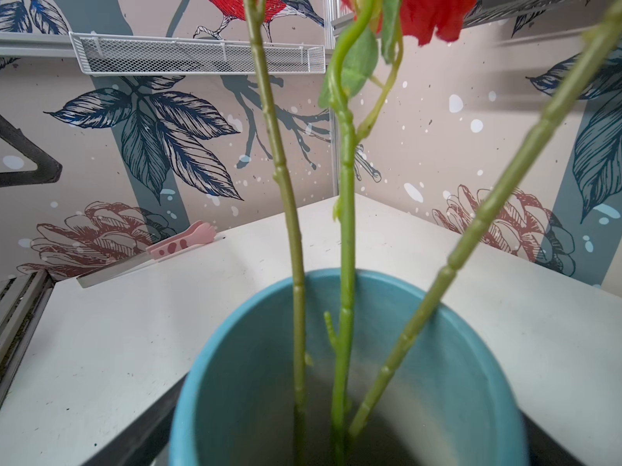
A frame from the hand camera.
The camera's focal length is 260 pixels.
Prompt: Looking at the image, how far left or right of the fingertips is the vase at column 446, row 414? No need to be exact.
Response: 3 cm right

